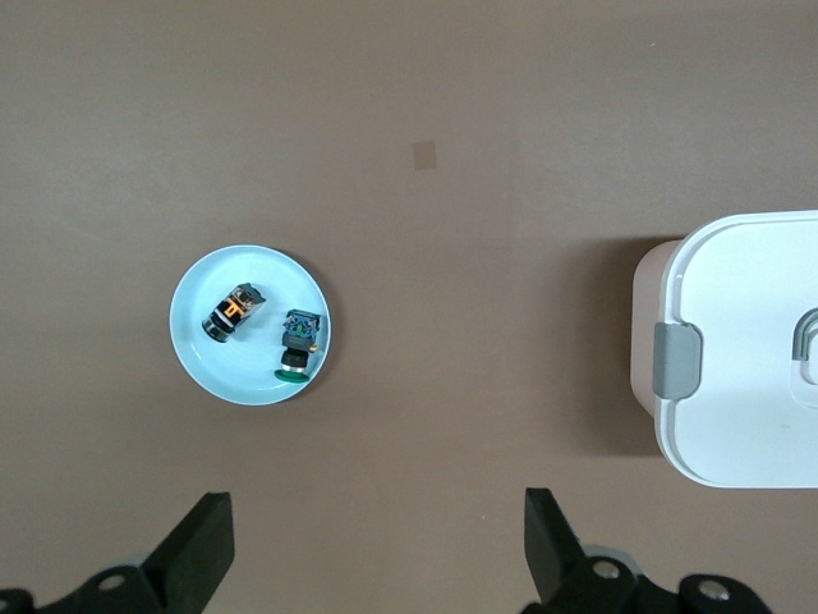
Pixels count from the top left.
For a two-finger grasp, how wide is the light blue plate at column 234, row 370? 18.4 cm
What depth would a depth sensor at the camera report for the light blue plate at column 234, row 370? 58.8 cm
